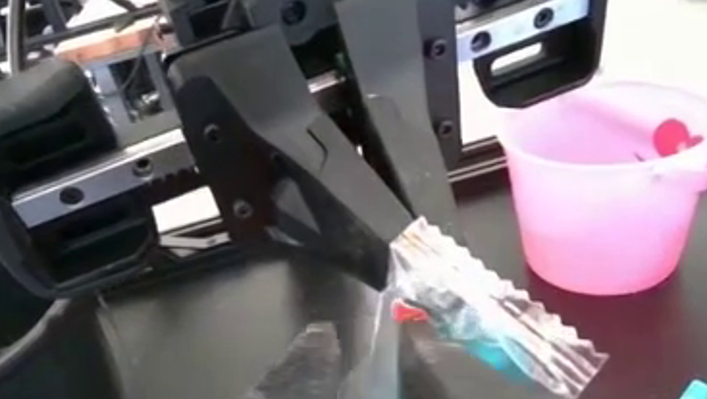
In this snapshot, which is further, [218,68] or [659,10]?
[659,10]

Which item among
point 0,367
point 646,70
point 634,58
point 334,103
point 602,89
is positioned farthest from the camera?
point 634,58

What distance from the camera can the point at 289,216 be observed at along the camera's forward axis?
170 millimetres

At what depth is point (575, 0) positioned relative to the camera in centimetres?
19.2

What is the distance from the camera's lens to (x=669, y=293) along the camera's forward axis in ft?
1.520

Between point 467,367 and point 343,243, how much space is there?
0.077 metres

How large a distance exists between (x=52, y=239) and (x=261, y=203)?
2.28 inches

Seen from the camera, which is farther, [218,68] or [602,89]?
[602,89]

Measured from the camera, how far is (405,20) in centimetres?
16.1

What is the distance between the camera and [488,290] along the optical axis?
0.122 metres

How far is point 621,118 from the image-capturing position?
1.718ft

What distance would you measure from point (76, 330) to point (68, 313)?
14 mm

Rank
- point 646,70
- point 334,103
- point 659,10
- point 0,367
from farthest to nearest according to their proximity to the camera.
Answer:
point 659,10 > point 646,70 > point 0,367 > point 334,103

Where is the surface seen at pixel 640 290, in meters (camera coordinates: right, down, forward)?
(0.209, 0.067, 0.470)

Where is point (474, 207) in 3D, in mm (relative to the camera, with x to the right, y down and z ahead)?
(115, 9, 614)

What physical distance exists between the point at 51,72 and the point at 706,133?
1.448 ft

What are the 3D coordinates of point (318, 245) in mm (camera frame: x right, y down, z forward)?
(-10, 13, 170)

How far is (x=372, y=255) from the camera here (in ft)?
0.492

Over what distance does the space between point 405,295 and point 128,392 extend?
0.415m

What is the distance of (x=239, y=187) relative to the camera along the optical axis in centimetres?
16.6

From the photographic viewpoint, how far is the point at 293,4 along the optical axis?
0.164m

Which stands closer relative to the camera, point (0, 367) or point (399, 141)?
point (399, 141)

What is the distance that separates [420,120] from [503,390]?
89 mm
